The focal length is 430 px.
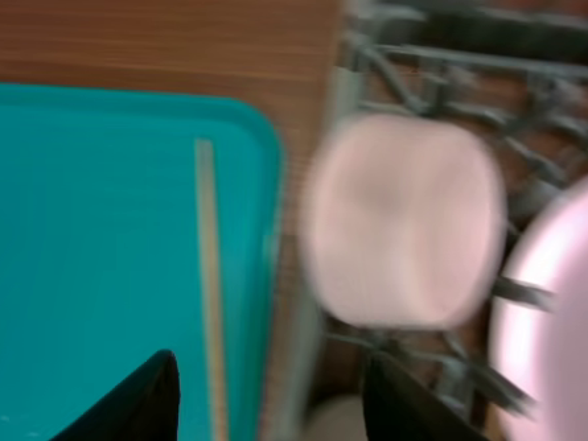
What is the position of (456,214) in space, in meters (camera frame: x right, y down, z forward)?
(0.076, -0.003, 0.207)

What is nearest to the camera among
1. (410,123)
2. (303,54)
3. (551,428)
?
(410,123)

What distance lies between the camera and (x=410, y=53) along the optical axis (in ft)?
0.94

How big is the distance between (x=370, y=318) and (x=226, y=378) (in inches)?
5.74

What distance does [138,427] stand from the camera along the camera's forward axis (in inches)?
2.64

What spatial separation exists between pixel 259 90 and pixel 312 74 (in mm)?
41

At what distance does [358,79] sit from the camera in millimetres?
221

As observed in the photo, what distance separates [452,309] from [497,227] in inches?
1.97

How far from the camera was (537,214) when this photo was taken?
29.0 cm

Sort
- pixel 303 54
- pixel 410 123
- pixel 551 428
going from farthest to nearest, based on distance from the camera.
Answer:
pixel 303 54, pixel 551 428, pixel 410 123

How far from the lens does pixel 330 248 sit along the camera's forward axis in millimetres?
193

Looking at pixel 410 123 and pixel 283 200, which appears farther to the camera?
pixel 283 200

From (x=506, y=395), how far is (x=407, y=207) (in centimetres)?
16.7

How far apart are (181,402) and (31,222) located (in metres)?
0.18

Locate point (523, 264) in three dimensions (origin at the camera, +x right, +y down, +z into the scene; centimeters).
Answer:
(14.3, 2.8, 27.5)

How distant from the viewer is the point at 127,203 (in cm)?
32.3

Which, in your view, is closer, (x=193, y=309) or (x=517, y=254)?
(x=517, y=254)

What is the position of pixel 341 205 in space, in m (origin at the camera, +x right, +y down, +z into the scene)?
(0.021, -0.007, 0.192)

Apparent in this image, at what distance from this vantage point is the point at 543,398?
275 millimetres

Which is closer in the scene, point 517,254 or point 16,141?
point 517,254

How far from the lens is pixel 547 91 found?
294 mm

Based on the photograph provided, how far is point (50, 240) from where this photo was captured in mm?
325

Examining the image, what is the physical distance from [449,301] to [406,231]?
5.1 centimetres
